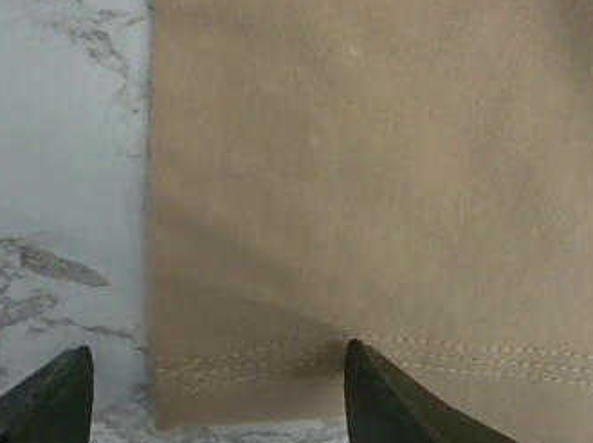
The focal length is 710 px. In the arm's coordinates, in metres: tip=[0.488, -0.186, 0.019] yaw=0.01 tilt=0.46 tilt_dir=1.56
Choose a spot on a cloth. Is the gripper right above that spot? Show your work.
Cloth: at (471, 87)
Going straight down, the gripper lands at: (214, 348)
Error right in the image ≈ 0.049 m
Error up in the image ≈ 0.056 m
Image right, in the arm's axes = (cos(yaw), sin(yaw)) = (cos(0.01), sin(0.01)) = (1.000, 0.010)
Image up, in the arm's axes = (-sin(yaw), cos(yaw)) = (-0.010, 1.000)
Move = error right * image right + error up * image up = 0.049 * (1.000, 0.010) + 0.056 * (-0.010, 1.000) = (0.048, 0.056) m
Target = tip + move = (0.488, -0.186) + (0.048, 0.056) = (0.536, -0.130) m
Length of the move = sqrt(0.048^2 + 0.056^2) = 0.074 m
Lined up (within 0.02 m)? 0.074 >= 0.02, so no
